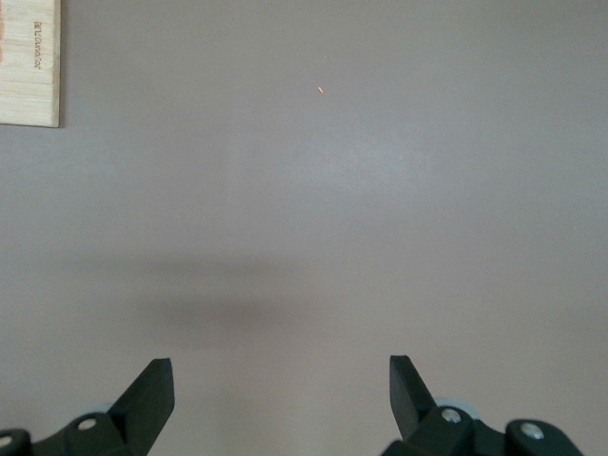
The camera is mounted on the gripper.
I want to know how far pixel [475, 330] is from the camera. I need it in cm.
Around 61.9 cm.
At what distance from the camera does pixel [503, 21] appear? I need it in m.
Around 0.581 m.
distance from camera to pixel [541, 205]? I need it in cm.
Around 60.4 cm.
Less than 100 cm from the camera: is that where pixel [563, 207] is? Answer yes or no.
Yes.
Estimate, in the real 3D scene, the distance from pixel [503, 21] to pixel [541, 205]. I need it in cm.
Around 30.3 cm.
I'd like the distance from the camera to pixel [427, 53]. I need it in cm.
Around 58.4 cm.
